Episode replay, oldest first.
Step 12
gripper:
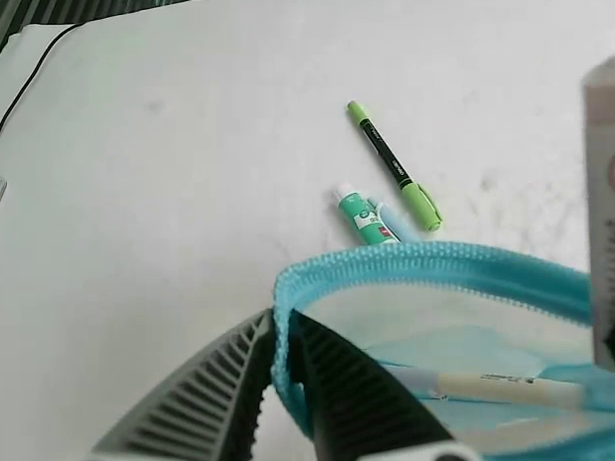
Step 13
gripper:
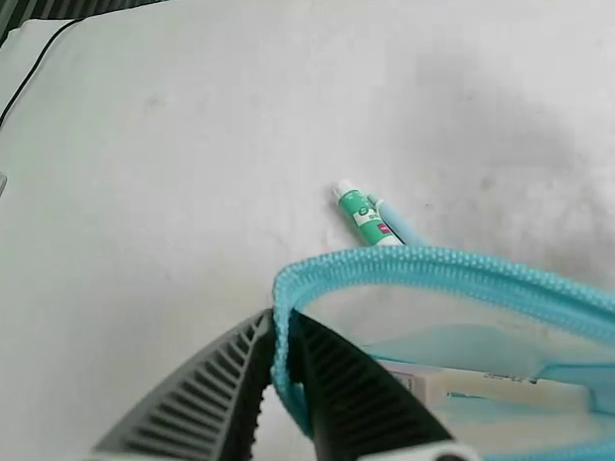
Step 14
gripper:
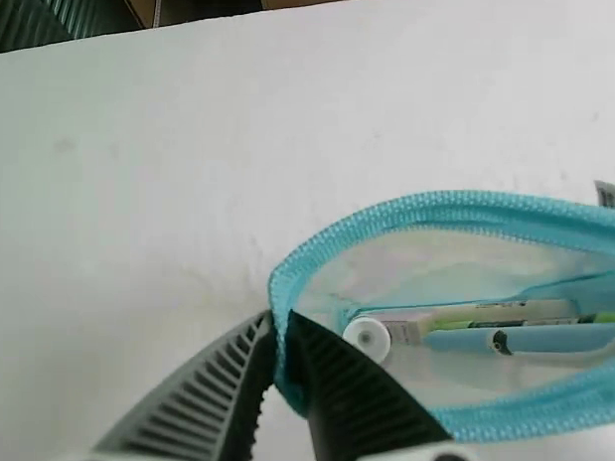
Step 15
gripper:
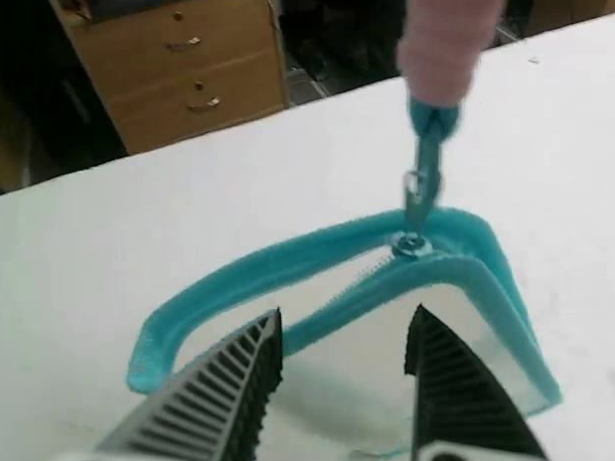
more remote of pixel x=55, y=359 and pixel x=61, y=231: Pixel x=61, y=231.
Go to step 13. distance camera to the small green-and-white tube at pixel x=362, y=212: 30 centimeters.
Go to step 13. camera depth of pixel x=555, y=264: 29 centimeters.
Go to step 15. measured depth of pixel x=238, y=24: 116 centimeters.
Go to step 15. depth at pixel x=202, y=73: 121 centimeters.
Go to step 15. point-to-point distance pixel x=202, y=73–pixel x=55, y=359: 101 centimeters.
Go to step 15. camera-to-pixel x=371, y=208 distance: 40 centimeters.
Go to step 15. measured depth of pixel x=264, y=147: 45 centimeters.
